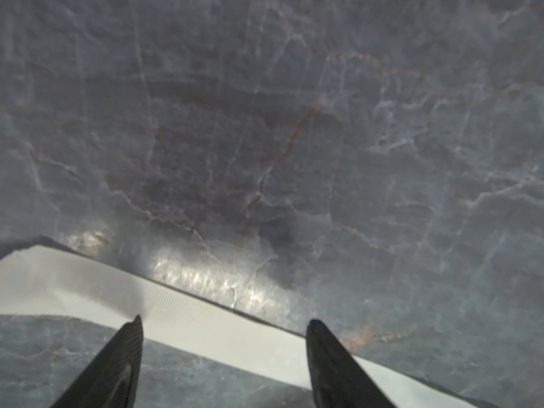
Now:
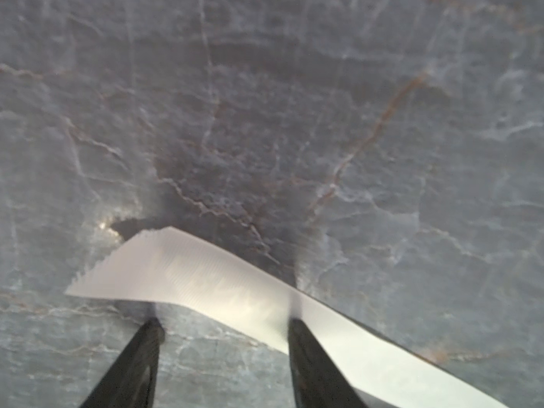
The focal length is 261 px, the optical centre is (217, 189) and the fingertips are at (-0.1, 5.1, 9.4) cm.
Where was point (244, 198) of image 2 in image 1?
[185, 205]
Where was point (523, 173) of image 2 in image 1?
[406, 179]
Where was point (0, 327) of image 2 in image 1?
out of view
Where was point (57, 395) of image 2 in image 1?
[20, 403]
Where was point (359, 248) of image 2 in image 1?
[286, 245]
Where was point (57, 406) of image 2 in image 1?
out of view
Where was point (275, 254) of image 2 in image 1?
[216, 253]
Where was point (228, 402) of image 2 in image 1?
[186, 397]
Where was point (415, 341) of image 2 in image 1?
[344, 326]
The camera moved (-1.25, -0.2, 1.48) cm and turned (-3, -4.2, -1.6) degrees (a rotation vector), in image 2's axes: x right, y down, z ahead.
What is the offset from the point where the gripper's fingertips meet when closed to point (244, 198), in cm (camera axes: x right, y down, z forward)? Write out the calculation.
Same point in image 1: (185, 205)
Lens distortion: small
Without the rotation = (185, 205) rotated by (3, 4.2, 1.6) degrees = (204, 191)
Parallax in x = 204 - 244 = -40 px
Pixels from centre = 204 - 217 = -13 px
Depth = (focal length · move right - pixels from centre · move ahead) / parallax = (261 · (-1.25) - (-13) · 1.48) / (-40) = (-326.25 - (-19.24)) / (-40) = -307.01 / (-40) = 7.7 cm
Right of the camera = (x - centre x) · depth / focal length = (244 - 217) · 7.7 / 261 = 0.8 cm
Down from the camera = (y - centre y) · depth / focal length = (198 - 189) · 7.7 / 261 = 0.3 cm
Offset = (right, down, depth) - fingertips = (0.8, 0.3, 7.7) - (-0.1, 5.1, 9.4) = (0.9, -4.8, -1.7) cm
Is that point where the fingertips would close? no
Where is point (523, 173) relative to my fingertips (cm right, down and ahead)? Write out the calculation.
Same point in image 1: (406, 179)
Lens distortion: small
Without the rotation = (406, 179) rotated by (3, 4.2, 1.6) degrees = (438, 170)
Parallax in x = 438 - 523 = -85 px
Pixels from centre = 438 - 217 = 221 px
Depth = (focal length · move right - pixels from centre · move ahead) / parallax = (261 · (-1.25) - 221 · 1.48) / (-85) = (-326.25 - 327.08) / (-85) = -653.33 / (-85) = 7.7 cm
Right of the camera = (x - centre x) · depth / focal length = (523 - 217) · 7.7 / 261 = 9.0 cm
Down from the camera = (y - centre y) · depth / focal length = (173 - 189) · 7.7 / 261 = -0.5 cm
Offset = (right, down, depth) - fingertips = (9.0, -0.5, 7.7) - (-0.1, 5.1, 9.4) = (9.1, -5.6, -1.7) cm
Is that point where the fingertips would close? no
